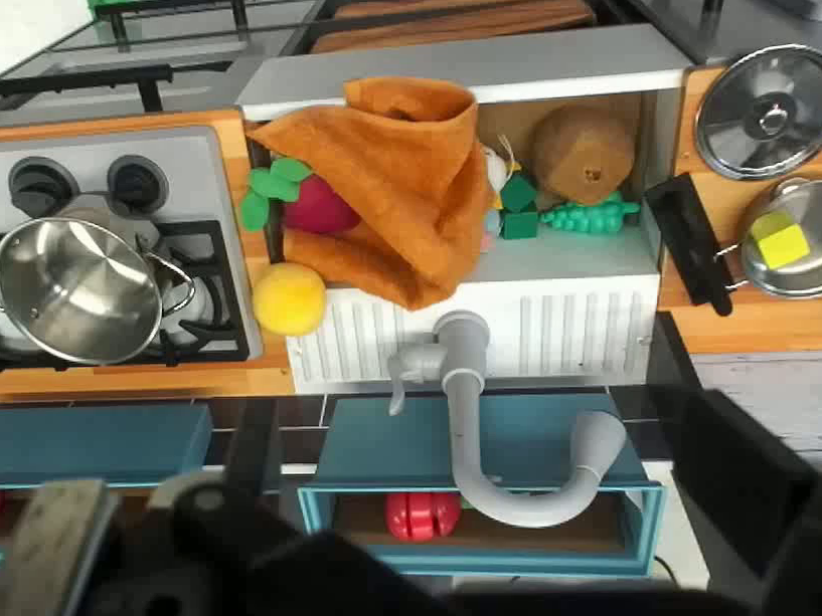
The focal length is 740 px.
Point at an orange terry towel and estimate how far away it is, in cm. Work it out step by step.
Location: (387, 146)
Opposite edges: (352, 82), (417, 308)
Span in pixels = √((417 − 352)² + (308 − 82)²) = 235 px
Real span ≈ 18.2 cm
Distance from the camera = focal length × real span ÷ span in pixels = 740 × 18.2 ÷ 235 = 57.3 cm
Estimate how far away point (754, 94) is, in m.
0.505
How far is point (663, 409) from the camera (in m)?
0.591
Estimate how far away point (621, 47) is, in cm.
56.9
